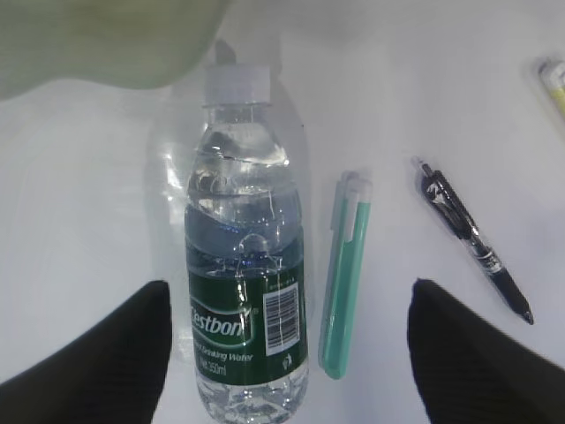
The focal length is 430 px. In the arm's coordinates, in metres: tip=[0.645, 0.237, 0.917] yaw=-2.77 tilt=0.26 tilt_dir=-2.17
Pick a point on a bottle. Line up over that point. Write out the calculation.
Bottle: pixel (247, 292)
Spot straight below the gripper: (250, 229)
Gap right in the image ≈ -0.002 m
Gap up in the image ≈ -0.028 m
Image right, in the arm's axes = (cos(yaw), sin(yaw)) = (cos(-2.77), sin(-2.77)) = (-0.932, -0.363)
Image up, in the arm's axes = (-sin(yaw), cos(yaw)) = (0.363, -0.932)
Move = gap right × image right + gap up × image up = -0.002 × (-0.932, -0.363) + (-0.028) × (0.363, -0.932) = (-0.008, 0.027) m
Target = tip + move = (0.645, 0.237) + (-0.008, 0.027) = (0.637, 0.264) m
Length of the move = √((-0.008)² + 0.027²) = 0.028 m
Lined up before the move (within 0.02 m)? 0.028 ≥ 0.02, so no
